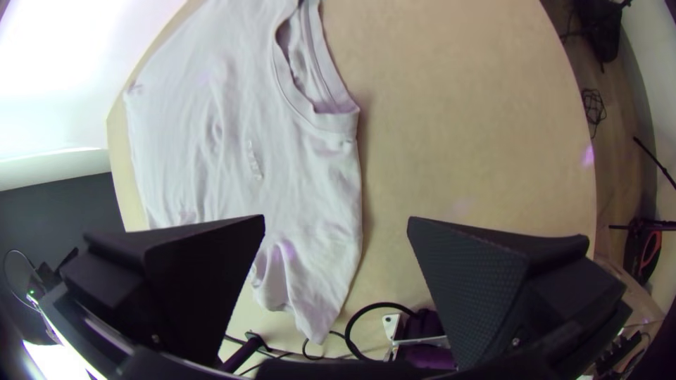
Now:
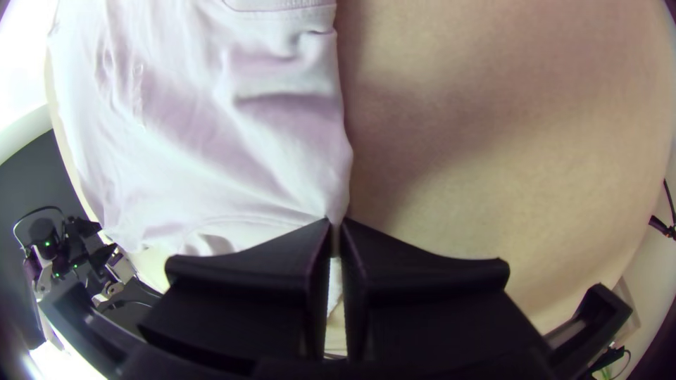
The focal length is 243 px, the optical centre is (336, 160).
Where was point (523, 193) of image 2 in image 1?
[457, 196]
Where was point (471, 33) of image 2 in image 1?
[415, 128]
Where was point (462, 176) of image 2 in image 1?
[421, 191]
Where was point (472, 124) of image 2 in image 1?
[421, 166]
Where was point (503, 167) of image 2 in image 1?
[441, 184]
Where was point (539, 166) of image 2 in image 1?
[461, 181]
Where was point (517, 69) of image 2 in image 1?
[438, 139]
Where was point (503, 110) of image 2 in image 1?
[434, 158]
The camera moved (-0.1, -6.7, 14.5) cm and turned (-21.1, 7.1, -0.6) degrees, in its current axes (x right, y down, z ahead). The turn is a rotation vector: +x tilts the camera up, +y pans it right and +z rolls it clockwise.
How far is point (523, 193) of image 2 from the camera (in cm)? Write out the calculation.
Match in image 1: (457, 196)
Lens distortion: too large to triangulate
Estimated depth ≈ 10.0 cm
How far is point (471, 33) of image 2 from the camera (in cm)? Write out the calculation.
Match in image 1: (415, 128)
Lens distortion: too large to triangulate
Estimated depth ≈ 7.8 cm
